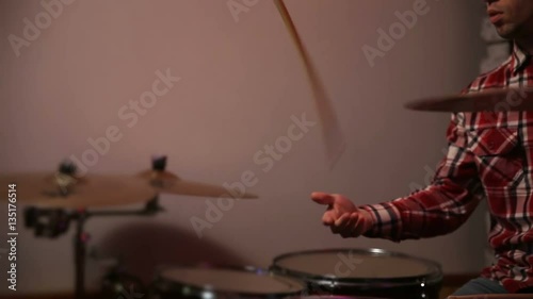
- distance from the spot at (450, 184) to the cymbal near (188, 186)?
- about 1.9 feet
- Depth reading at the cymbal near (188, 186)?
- about 6.9 feet
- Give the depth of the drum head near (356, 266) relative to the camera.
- about 7.6 feet
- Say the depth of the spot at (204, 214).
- about 7.2 feet
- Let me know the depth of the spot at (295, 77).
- about 7.5 feet
